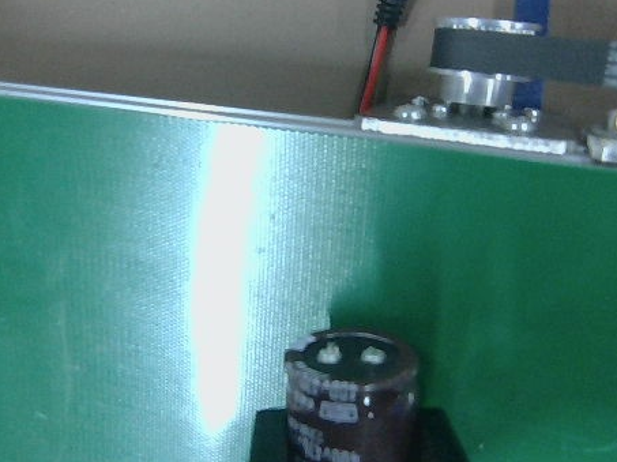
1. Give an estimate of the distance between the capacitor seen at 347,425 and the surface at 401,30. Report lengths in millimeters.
126 millimetres
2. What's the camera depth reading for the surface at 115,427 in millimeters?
190 millimetres
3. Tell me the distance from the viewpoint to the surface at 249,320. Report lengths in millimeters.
167 millimetres
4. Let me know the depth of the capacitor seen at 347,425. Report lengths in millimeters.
138 millimetres
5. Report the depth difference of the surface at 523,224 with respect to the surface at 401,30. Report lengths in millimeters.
-62 millimetres
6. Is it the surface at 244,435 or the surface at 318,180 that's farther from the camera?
The surface at 244,435
